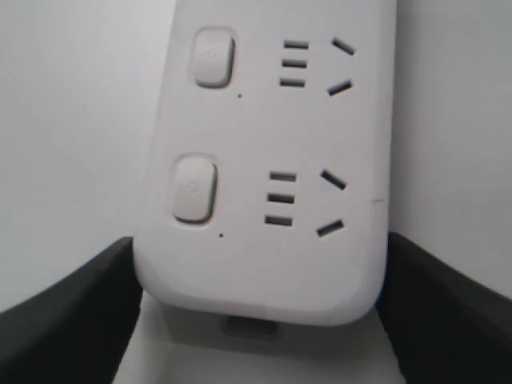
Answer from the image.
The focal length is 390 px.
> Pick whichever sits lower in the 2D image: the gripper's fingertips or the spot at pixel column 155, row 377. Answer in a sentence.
In the 2D image, the spot at pixel column 155, row 377 appears lower than the gripper's fingertips.
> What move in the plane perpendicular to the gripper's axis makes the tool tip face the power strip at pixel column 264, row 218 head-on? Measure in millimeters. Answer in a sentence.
To center the power strip at pixel column 264, row 218 on the tool axis, the gripper moves 1 mm to the right and 22 mm up.
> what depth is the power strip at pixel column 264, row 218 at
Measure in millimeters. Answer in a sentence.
Looking through the camera, the power strip at pixel column 264, row 218 is about 109 mm away.
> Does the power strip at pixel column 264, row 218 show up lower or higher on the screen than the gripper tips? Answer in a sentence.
The power strip at pixel column 264, row 218 is higher in the frame.
